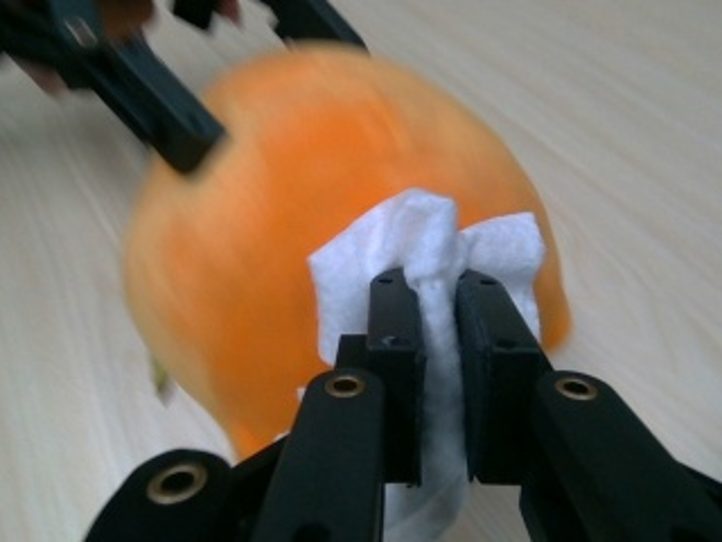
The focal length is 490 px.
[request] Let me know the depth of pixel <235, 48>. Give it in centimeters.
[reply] 34.6 cm, roughly.
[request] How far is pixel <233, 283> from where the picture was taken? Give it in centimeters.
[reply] About 13.0 cm from the camera.
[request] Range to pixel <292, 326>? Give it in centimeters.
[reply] 10.6 cm from the camera.
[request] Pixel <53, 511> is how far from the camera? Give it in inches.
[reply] The camera is 6.6 in from pixel <53, 511>.
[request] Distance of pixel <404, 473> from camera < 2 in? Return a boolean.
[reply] false
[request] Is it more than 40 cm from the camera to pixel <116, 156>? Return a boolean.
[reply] false
